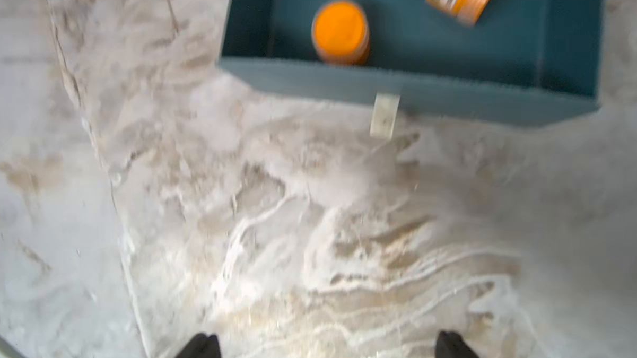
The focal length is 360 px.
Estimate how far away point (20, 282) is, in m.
0.266
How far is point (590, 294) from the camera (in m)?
0.205
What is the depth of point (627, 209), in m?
0.207
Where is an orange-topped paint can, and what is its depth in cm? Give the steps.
Location: (340, 31)
Opposite edges: (311, 32), (368, 31)
Apparent size = √((368 − 311)² + (32 − 31)²) = 57 px
Real size ≈ 3.3 cm
Distance from the camera = focal length × real size ÷ apparent size = 360 × 3.3 ÷ 57 = 20.8 cm
